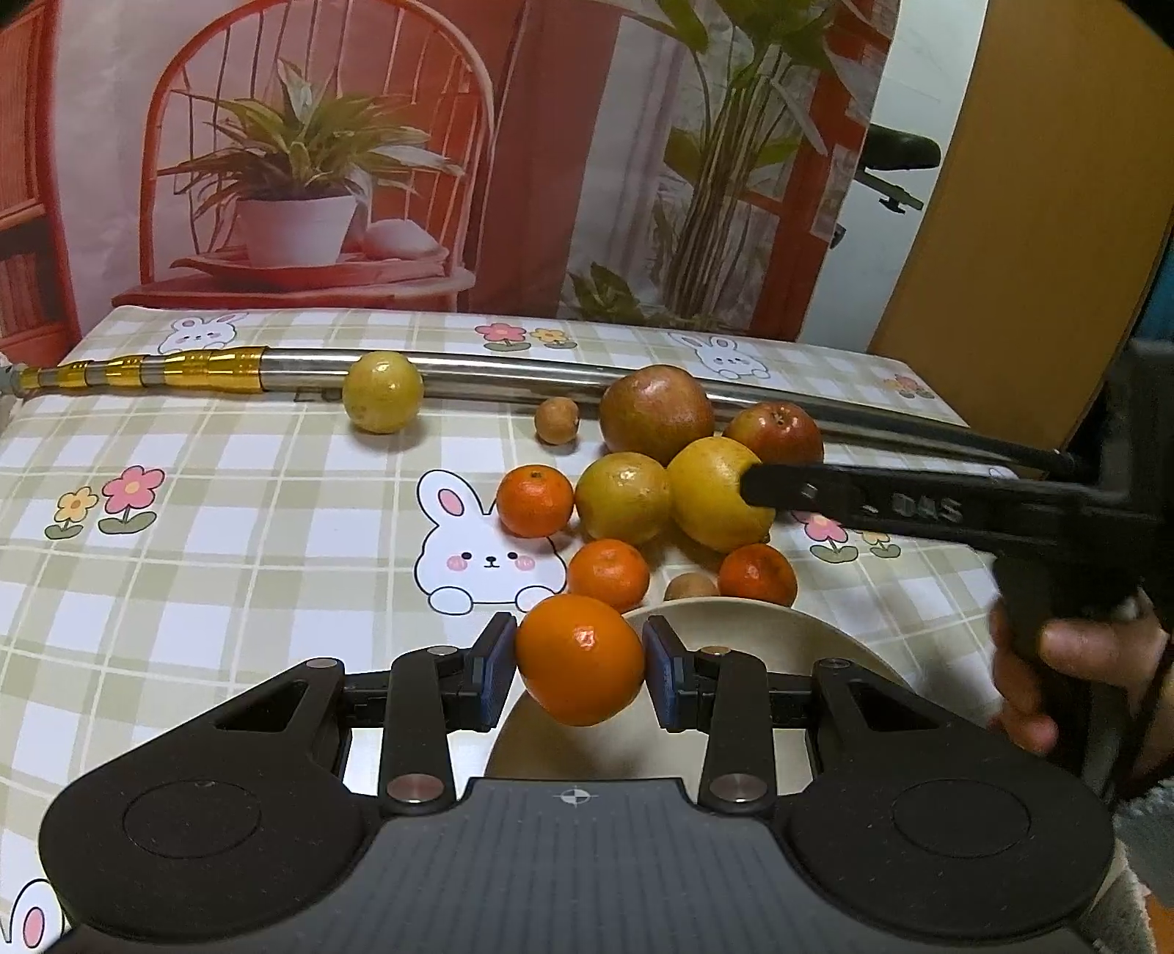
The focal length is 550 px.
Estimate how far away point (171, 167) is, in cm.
36.3
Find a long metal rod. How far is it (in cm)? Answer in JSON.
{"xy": [234, 369], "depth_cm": 27.9}
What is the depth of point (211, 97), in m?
0.33
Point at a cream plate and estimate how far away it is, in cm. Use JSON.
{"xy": [625, 746], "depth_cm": 17.8}
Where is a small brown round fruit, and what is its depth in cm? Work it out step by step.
Pixel: (556, 419)
Opposite edges: (556, 397), (556, 445)
Span in pixels = 445 − 397 = 48 px
Physical span ≈ 2.6 cm
Depth = focal length × physical span ÷ span in pixels = 550 × 2.6 ÷ 48 = 29.8 cm
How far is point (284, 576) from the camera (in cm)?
20.7
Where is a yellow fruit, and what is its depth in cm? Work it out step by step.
Pixel: (621, 494)
Opposite edges: (575, 499), (670, 499)
Span in pixels = 670 − 575 = 95 px
Physical span ≈ 4.2 cm
Depth = focal length × physical span ÷ span in pixels = 550 × 4.2 ÷ 95 = 24.3 cm
